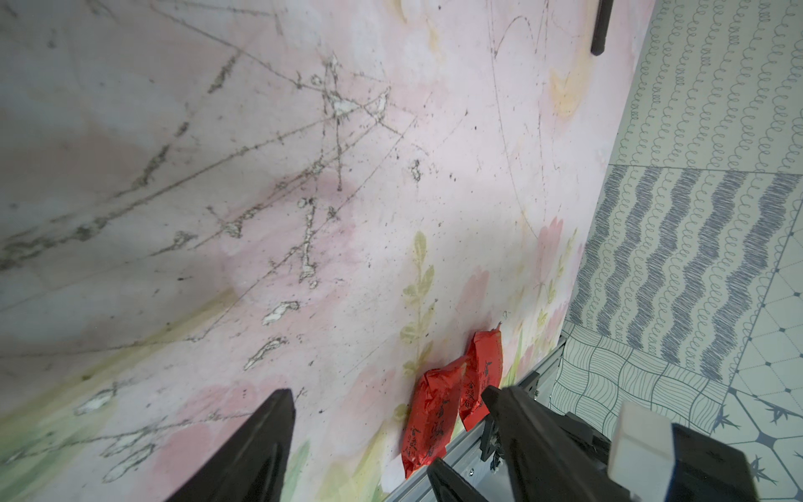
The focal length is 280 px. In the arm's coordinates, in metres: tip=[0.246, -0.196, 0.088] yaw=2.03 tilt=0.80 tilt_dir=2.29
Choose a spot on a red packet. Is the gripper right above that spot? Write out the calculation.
Red packet: at (436, 398)
Going straight down, the gripper lands at: (296, 320)
Offset right in the picture ≈ 0.098 m
Offset up in the picture ≈ -0.098 m
Picture right, in the arm's axes = (cos(yaw), sin(yaw)) = (cos(2.03), sin(2.03)) = (-0.443, 0.896)
Picture up, in the arm's axes = (-sin(yaw), cos(yaw)) = (-0.896, -0.443)
Move = offset right × picture right + offset up × picture up = 0.098 × (-0.443, 0.896) + (-0.098) × (-0.896, -0.443) = (0.044, 0.131) m
Goal = tip + move = (0.246, -0.196) + (0.044, 0.131) = (0.290, -0.065) m
Length of the move = √(0.044² + 0.131²) = 0.138 m
Lined up (within 0.02 m)? 0.138 ≥ 0.02, so no
